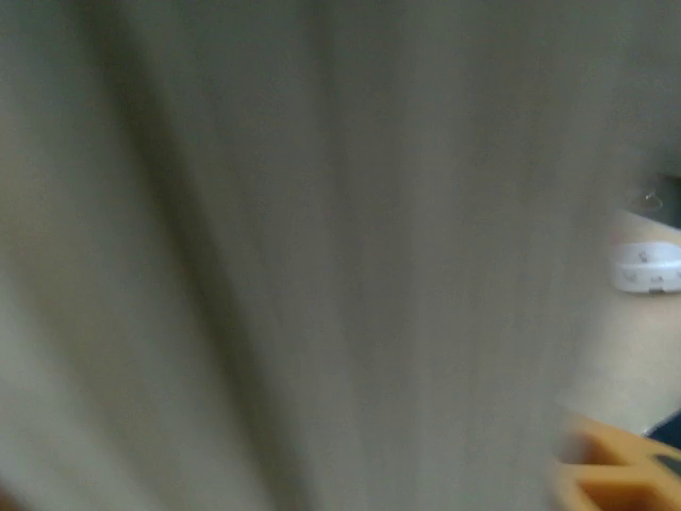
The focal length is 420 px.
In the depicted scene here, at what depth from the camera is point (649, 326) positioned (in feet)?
1.704

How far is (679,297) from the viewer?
547mm

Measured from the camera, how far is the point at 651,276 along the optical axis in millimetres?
556

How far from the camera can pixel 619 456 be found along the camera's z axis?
0.206 ft

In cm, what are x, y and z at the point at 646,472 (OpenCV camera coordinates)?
(4.3, 3.1, 5.8)

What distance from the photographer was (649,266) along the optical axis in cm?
55.6

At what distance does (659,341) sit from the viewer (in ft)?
1.618

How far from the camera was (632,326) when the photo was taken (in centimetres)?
52.7

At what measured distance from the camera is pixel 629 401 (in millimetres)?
435

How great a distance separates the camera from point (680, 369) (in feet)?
1.481

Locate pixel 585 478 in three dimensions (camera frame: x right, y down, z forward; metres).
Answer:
(0.035, 0.032, 0.060)
